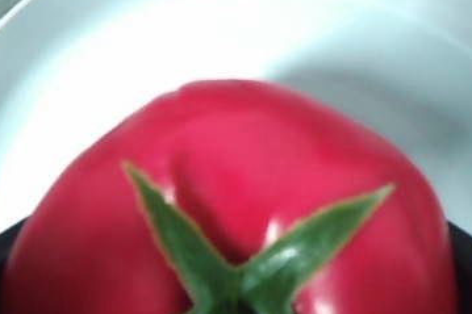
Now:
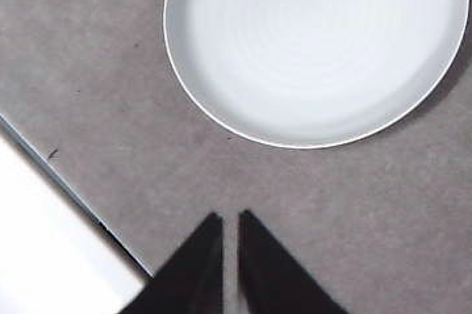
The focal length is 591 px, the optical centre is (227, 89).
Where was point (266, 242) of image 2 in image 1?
on the gripper
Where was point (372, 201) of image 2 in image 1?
out of view
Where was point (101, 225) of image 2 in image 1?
out of view
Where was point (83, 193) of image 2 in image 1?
out of view
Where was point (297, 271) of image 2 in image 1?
on the gripper
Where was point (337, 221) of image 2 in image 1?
out of view
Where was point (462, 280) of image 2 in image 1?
out of view
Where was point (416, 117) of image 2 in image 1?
out of view
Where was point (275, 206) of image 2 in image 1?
out of view
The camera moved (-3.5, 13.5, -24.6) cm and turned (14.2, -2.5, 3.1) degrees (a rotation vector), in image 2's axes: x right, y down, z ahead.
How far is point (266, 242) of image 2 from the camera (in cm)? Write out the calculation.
In image 1: it moves with the camera, so can't triangulate
Depth by eye ≈ 10.5 cm
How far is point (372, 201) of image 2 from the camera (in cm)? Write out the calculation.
In image 1: out of view, so can't triangulate
Depth by eye ≈ 33.5 cm
